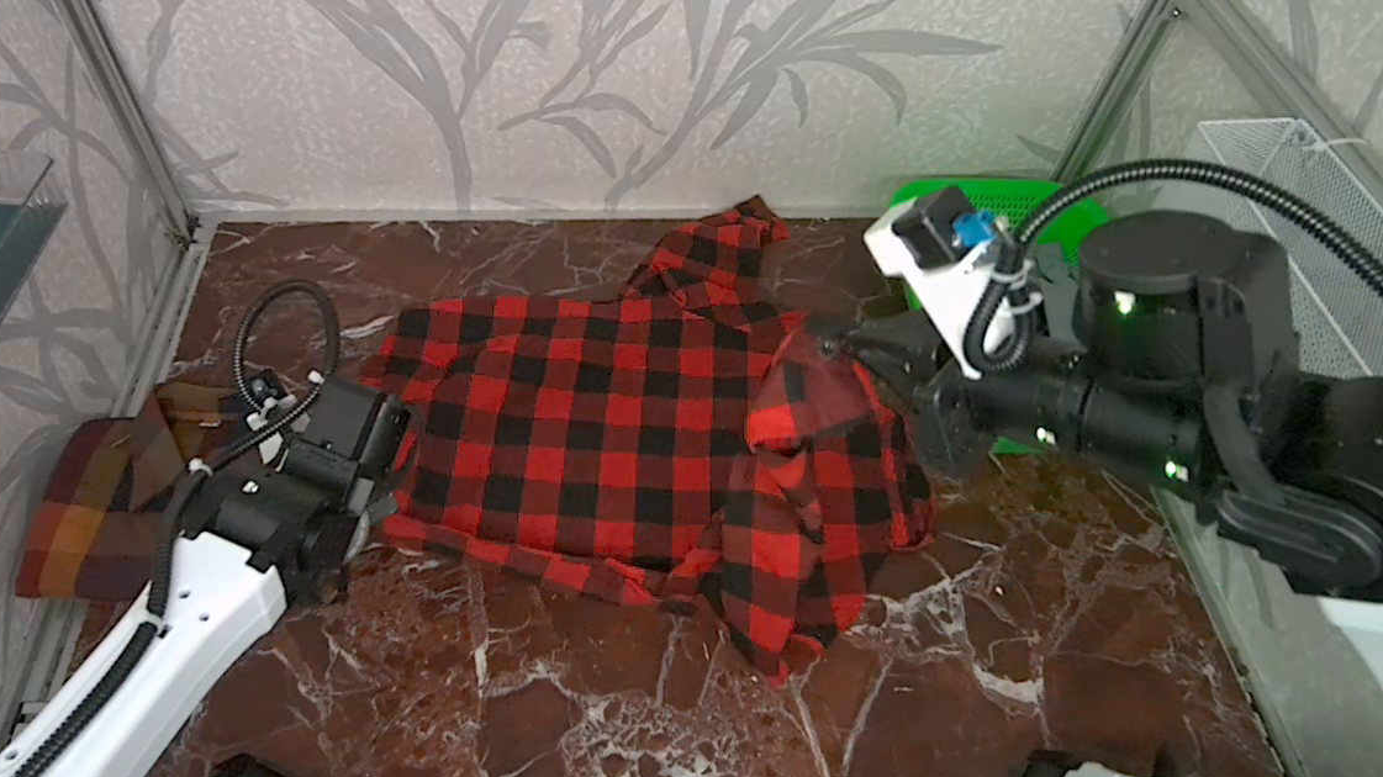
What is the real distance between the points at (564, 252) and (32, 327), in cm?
62.1
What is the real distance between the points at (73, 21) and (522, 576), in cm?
78.0
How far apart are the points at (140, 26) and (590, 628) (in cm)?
84.2
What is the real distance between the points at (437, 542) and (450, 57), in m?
0.58
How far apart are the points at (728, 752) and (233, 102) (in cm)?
92.7
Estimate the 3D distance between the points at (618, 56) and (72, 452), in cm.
76.3
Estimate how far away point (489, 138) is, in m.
1.20
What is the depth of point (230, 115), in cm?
116.1
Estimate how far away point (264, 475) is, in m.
0.56
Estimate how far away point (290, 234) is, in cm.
124.1
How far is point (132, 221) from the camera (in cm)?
118.8
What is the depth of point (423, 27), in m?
1.07
